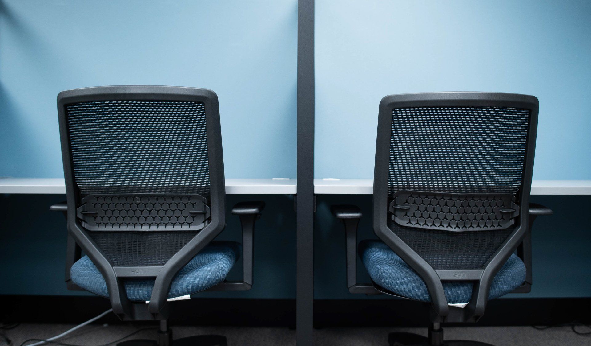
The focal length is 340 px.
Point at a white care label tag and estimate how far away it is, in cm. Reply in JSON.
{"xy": [176, 298], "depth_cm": 95.6}
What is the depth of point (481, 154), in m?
0.89
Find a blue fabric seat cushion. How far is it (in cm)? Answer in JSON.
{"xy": [181, 284], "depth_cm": 92.8}
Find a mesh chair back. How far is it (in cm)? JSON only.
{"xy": [139, 173], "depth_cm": 90.1}
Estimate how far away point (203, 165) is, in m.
0.92
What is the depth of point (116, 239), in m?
0.93
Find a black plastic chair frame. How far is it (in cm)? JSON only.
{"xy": [186, 250], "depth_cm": 91.5}
